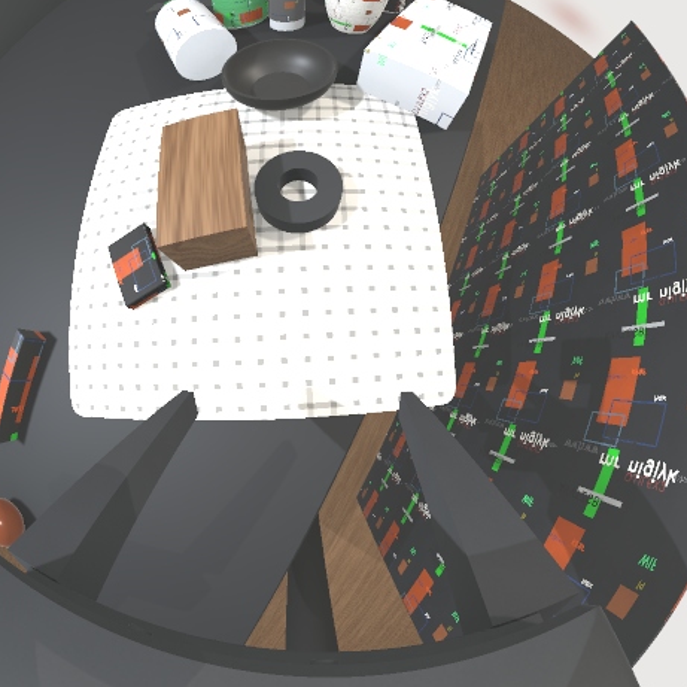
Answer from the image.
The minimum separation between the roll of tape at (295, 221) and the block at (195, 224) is 0.2 inches.
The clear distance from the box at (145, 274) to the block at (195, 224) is 0.6 inches.
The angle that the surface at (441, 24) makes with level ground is 0 deg.
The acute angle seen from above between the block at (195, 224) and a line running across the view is 79 deg.
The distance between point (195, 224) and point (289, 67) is 9.0 inches.
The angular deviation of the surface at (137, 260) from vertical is 90 deg.
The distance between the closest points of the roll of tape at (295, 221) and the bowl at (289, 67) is 1.9 inches.
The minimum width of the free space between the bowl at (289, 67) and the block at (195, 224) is 1.2 inches.
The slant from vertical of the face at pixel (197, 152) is 90 deg.
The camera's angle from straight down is 8 deg.
